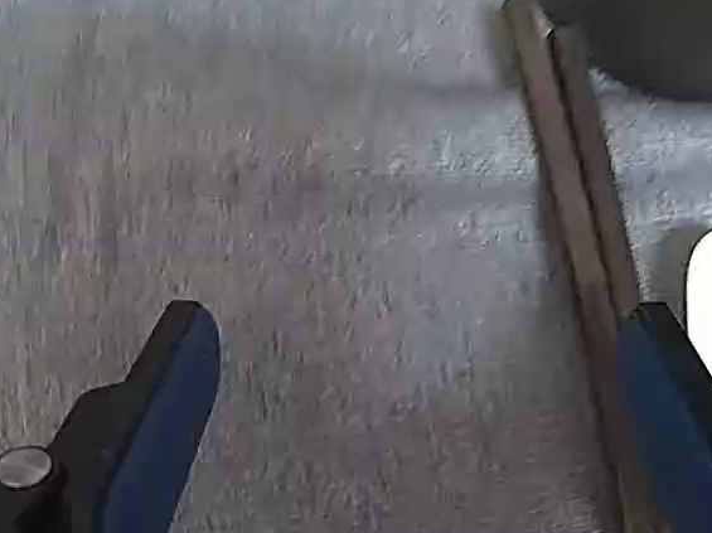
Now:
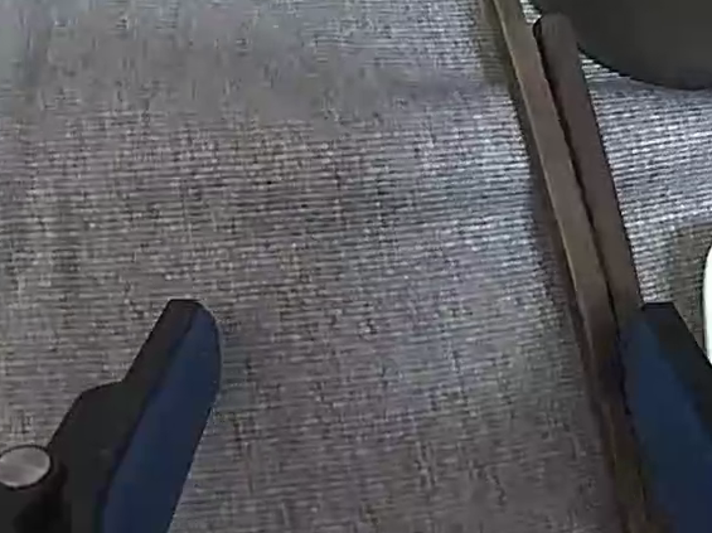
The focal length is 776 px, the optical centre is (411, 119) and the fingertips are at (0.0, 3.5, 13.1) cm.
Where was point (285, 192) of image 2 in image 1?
[314, 179]
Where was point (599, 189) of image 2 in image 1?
[603, 192]
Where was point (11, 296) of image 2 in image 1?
[54, 267]
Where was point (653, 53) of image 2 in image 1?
[657, 65]
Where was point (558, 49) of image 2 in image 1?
[570, 60]
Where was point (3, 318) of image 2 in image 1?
[45, 287]
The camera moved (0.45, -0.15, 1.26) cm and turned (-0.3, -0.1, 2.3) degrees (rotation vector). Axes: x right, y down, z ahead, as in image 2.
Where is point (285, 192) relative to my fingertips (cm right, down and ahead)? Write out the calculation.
In image 1: (314, 179)
Lens distortion: small
Corrected for the turn = (314, 179) rotated by (0.3, 0.1, -2.3) degrees = (318, 179)
Parallax in x = 318 - 285 = 33 px
Pixels from centre = 318 - 411 = -93 px
Depth = (focal length × move right - pixels from centre × move ahead) / parallax = (776 × 0.45 - (-93) × 1.26) / 33 = (349.2 - (-117.18)) / 33 = 466.38 / 33 = 14.1 cm
Right of the camera = (x - centre x) × depth / focal length = (285 - 411) × 14.1 / 776 = -2.3 cm
Down from the camera = (y - centre y) × depth / focal length = (192 - 119) × 14.1 / 776 = 1.3 cm
From the fingertips = (right, down, depth) - fingertips = (-2.3, 1.3, 14.1) - (0.0, 3.5, 13.1) = (-2.3, -2.2, 1.0) cm
Would closing now pinch that exact spot? no
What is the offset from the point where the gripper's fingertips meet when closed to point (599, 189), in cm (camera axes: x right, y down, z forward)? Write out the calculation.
In image 1: (603, 192)
Lens distortion: too large to triangulate
Estimated depth ≈ 14.5 cm
Right of the camera = (x - centre x) × depth / focal length = (599 - 411) × 14.5 / 776 = 3.5 cm
Down from the camera = (y - centre y) × depth / focal length = (189 - 119) × 14.5 / 776 = 1.3 cm
From the fingertips = (right, down, depth) - fingertips = (3.5, 1.3, 14.5) - (0.0, 3.5, 13.1) = (3.5, -2.2, 1.4) cm
Would closing now pinch that exact spot? no
